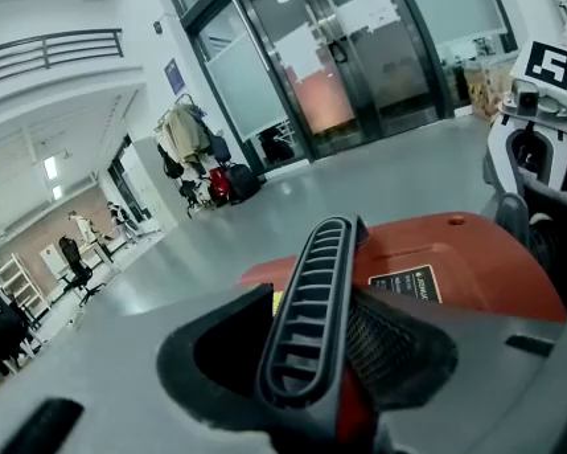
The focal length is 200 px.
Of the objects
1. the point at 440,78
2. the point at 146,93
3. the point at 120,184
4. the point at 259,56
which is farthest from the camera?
the point at 120,184

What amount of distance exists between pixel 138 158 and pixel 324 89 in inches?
125.50

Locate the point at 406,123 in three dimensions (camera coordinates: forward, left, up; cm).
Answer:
(172.5, -133.8, 108.8)

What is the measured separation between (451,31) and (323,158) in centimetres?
208.1

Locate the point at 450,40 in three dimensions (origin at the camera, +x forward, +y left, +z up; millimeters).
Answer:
(995, -1610, 1747)

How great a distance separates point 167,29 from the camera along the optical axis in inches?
69.14

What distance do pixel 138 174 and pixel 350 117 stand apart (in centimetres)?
371.8

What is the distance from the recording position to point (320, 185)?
1652 mm

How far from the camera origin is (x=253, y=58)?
6.416 ft

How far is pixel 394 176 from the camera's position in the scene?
1.136m

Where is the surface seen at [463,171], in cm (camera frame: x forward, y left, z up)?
(78.4, -95.1, 25.6)

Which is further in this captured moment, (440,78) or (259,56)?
(259,56)

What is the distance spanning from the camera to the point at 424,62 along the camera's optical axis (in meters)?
1.249

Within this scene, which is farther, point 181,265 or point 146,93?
point 146,93

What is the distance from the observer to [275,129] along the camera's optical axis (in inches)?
98.15

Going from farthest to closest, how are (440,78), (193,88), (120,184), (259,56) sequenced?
(120,184)
(193,88)
(259,56)
(440,78)

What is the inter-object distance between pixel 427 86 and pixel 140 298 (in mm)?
3230

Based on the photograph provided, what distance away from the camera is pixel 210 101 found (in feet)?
7.760

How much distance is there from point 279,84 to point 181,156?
1.513 meters

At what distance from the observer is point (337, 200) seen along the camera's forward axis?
126.7 cm

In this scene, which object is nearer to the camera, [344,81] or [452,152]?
[452,152]

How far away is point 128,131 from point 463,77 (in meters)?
5.773

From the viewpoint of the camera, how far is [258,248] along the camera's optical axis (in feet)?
4.063
